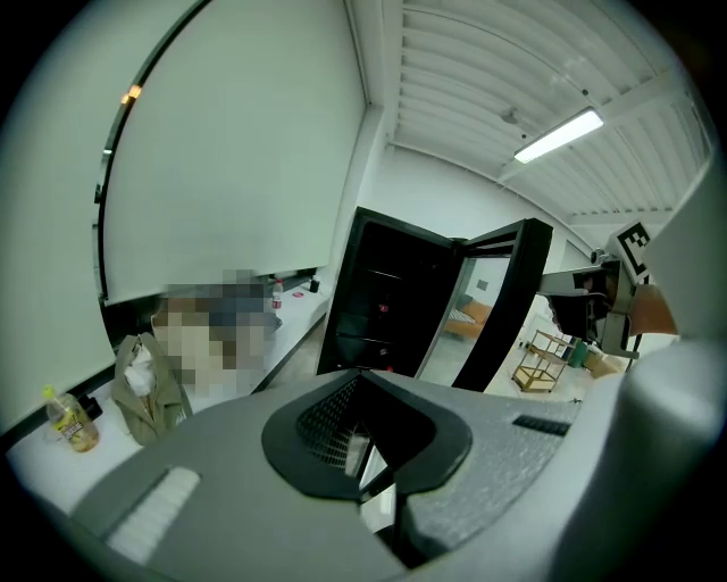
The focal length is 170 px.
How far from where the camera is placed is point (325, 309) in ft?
6.106

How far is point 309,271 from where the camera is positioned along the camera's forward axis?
1937 mm

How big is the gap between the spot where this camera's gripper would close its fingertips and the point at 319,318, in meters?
1.849

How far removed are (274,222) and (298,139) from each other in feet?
1.687

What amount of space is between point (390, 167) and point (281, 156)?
7.601ft

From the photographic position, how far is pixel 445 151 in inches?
85.43

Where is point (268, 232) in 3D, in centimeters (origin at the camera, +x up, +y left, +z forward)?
(31.1, 52.6, 88.8)

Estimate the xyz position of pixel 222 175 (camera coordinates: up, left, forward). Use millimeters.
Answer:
(436, 542, 490)

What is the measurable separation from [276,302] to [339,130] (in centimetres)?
145.4

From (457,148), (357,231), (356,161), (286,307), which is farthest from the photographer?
(457,148)

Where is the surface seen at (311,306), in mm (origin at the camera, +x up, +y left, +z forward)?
(-157, 399, 1359)

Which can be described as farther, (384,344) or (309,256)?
(309,256)

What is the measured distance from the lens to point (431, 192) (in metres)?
2.469

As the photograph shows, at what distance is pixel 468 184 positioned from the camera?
2.338m

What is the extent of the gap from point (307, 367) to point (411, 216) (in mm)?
2557

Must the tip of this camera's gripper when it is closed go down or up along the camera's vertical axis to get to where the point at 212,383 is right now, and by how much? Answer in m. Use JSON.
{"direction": "down", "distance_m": 0.286}

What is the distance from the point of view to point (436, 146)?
7.106 ft

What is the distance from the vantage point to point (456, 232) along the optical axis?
8.371 ft

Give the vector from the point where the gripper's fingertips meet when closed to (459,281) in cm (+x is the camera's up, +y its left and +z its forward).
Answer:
(7.2, -31.1, 40.3)

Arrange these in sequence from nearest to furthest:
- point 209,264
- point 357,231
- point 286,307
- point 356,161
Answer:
point 357,231, point 209,264, point 286,307, point 356,161

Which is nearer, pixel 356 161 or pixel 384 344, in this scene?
pixel 384 344

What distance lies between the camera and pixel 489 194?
2.316 metres

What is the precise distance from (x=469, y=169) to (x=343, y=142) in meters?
2.276

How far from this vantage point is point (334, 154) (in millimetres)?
1227

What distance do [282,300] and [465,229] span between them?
9.373 ft

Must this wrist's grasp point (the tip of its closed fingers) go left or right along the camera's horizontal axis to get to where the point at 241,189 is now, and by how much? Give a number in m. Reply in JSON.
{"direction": "left", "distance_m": 0.536}

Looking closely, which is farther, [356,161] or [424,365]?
[356,161]
